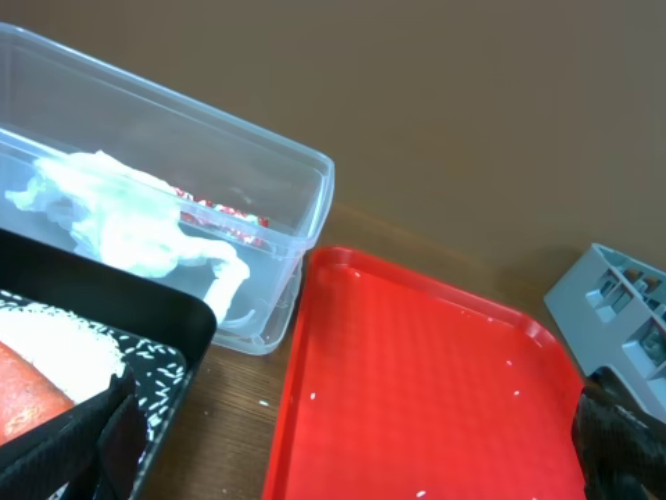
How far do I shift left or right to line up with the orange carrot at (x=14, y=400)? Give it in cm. Probably 15.5 centimeters to the left.
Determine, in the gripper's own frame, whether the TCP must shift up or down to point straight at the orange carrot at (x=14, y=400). It's down in the gripper's frame.
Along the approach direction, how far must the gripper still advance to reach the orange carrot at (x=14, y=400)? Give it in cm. Around 8.0 centimeters forward.
